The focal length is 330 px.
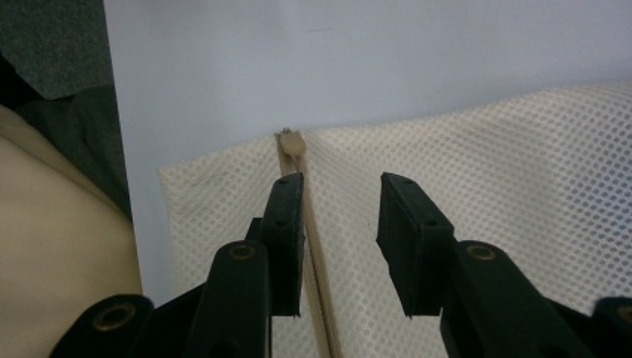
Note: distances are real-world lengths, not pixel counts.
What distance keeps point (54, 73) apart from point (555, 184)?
3.346 ft

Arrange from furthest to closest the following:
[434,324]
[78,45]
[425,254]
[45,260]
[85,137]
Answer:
1. [78,45]
2. [85,137]
3. [45,260]
4. [434,324]
5. [425,254]

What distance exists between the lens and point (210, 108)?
0.178 metres

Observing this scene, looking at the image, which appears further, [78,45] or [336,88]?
[78,45]

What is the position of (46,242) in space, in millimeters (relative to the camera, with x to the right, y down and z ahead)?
(-157, 37, 187)

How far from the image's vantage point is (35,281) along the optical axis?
0.178 meters

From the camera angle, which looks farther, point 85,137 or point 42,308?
point 85,137

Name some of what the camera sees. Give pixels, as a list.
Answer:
- mesh bag [522,163]

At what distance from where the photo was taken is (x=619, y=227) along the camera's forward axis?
16.8cm

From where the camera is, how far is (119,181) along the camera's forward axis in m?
0.220

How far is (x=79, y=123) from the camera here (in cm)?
23.3

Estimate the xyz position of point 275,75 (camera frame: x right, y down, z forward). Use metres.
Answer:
(-0.023, -0.059, 0.185)

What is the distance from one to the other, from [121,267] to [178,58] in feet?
0.434

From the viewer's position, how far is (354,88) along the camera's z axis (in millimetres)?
188

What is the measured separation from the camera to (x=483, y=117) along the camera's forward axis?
18.4 cm

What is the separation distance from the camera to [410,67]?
19.4 centimetres

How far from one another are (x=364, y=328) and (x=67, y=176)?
19.9 cm

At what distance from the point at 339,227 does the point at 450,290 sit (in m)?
0.099
